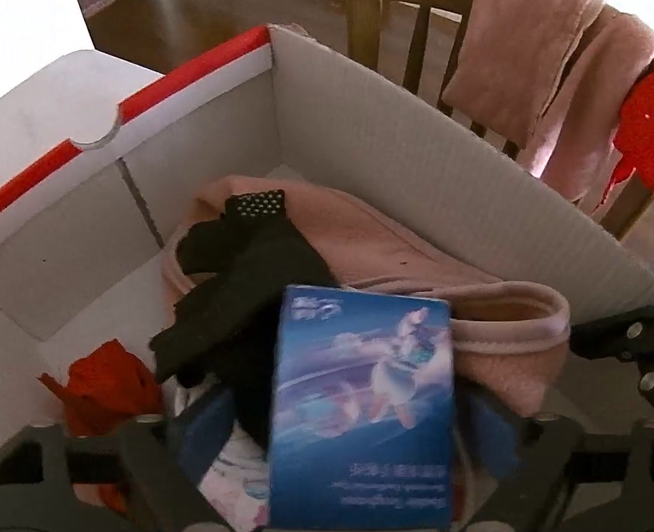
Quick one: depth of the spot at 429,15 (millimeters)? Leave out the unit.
565
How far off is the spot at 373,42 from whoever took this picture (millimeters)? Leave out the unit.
582
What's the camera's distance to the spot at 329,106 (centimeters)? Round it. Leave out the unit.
24
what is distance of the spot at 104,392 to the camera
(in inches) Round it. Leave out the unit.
8
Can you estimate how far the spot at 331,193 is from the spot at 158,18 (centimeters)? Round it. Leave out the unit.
210
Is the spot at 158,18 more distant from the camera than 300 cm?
No
